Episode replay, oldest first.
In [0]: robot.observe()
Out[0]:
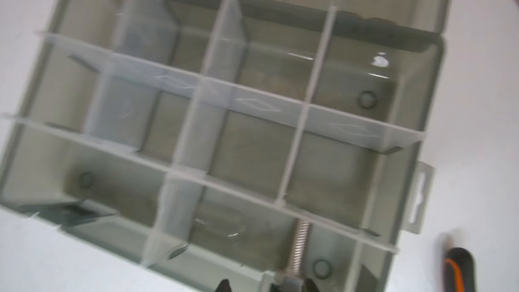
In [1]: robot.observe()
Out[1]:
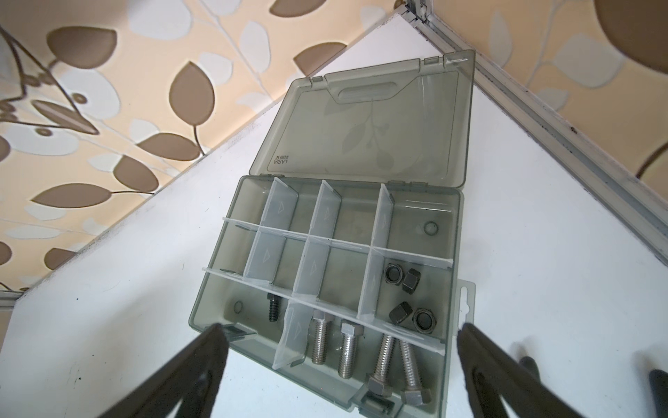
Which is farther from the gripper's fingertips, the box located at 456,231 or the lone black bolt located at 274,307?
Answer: the lone black bolt
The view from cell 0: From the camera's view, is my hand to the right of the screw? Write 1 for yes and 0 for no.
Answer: 0
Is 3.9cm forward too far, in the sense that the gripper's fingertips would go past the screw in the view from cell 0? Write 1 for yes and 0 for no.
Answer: 0
